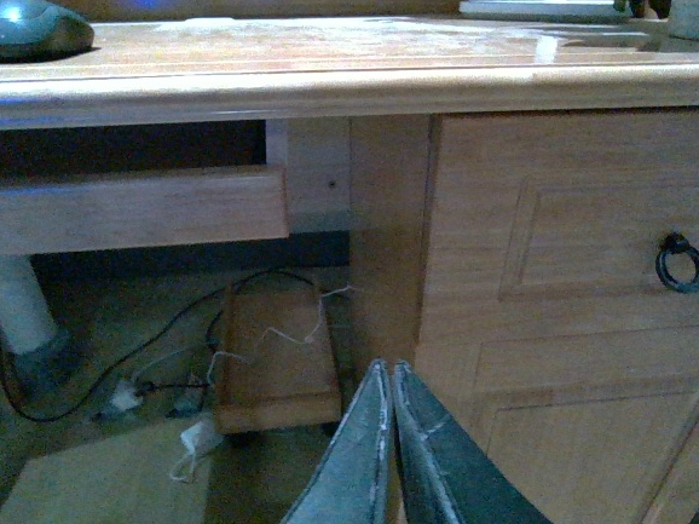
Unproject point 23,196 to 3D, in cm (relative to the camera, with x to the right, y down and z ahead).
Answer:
(-20.7, -4.1, 30.2)

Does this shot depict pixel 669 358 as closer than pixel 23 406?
Yes

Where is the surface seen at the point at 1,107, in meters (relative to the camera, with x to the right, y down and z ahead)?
(-0.199, -0.089, 0.273)

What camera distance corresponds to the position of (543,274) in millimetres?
391

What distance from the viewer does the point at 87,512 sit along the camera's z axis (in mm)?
837

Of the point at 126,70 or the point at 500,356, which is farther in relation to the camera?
the point at 500,356

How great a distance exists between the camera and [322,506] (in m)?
0.062

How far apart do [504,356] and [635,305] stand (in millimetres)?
120

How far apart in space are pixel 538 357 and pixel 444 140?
0.769 ft

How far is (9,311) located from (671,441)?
3.911ft

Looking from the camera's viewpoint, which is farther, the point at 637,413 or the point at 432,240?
the point at 637,413

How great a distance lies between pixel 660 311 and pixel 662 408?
0.495 ft

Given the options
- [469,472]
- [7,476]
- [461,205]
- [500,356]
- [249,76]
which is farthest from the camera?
[7,476]

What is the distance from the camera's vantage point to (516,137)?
1.073ft

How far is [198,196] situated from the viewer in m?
0.317

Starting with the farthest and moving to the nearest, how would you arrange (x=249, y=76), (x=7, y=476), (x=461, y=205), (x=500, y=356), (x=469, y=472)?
(x=7, y=476) > (x=500, y=356) > (x=461, y=205) > (x=249, y=76) > (x=469, y=472)

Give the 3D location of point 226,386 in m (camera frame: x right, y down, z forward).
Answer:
(-0.259, 0.263, 1.006)

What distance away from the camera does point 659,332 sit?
1.444ft

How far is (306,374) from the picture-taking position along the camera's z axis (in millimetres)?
1037

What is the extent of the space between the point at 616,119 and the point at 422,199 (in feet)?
0.460

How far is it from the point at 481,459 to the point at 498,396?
42.6 cm

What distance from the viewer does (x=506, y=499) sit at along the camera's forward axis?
0.064 metres

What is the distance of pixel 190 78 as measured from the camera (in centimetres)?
28.3
